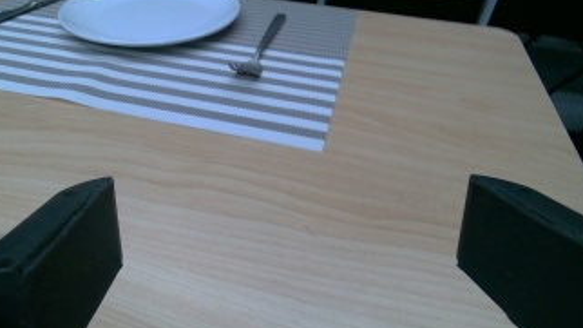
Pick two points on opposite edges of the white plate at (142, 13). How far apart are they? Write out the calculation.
Real size: about 19.9 cm
Opposite edges: (58, 12), (238, 12)
Size in pixels = 238 - 58 = 180 px
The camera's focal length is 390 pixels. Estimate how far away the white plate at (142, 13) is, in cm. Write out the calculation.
Distance from the camera = focal length * real size / size in pixels = 390 * 19.9 / 180 = 43.1 cm
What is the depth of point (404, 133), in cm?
31.0
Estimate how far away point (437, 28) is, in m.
0.477
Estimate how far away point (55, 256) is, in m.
0.065
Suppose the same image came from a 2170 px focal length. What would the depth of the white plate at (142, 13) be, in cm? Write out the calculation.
Distance from the camera = focal length * real size / size in pixels = 2170 * 19.9 / 180 = 239.9 cm
